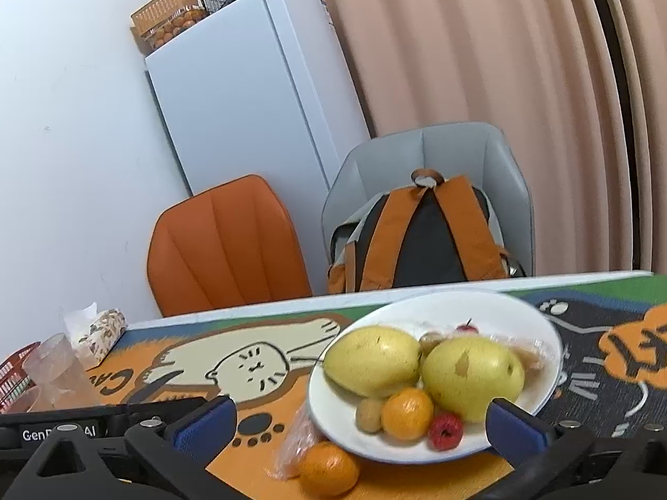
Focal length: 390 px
From the image, the width of the orange at (407, 413) is estimated at 3.6 cm.
From the small red fruit at (445, 431) to the orange at (407, 413) it is 3.0 cm.
